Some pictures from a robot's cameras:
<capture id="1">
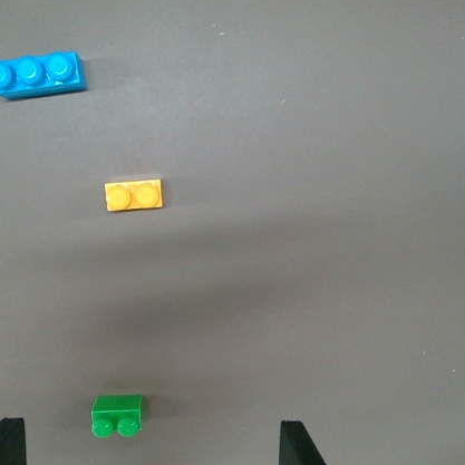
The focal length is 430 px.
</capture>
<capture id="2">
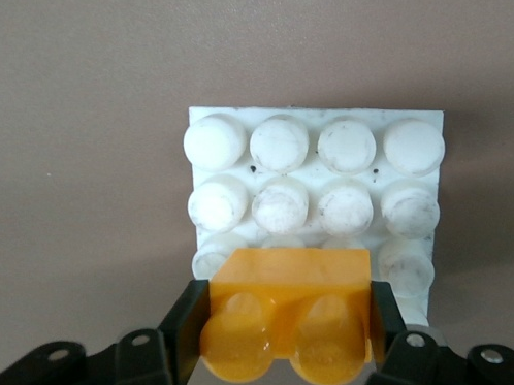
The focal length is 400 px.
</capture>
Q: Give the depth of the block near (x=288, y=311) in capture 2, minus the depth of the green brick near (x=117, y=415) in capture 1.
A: -40.9 cm.
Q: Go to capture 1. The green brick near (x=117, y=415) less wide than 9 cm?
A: Yes.
